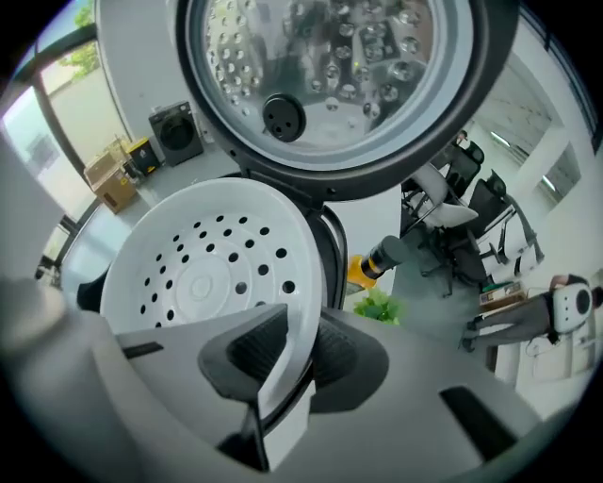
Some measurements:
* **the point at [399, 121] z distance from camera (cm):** 6.9
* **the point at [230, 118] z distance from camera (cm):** 12.5
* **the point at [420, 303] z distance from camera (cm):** 106.6
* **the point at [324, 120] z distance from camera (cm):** 10.0
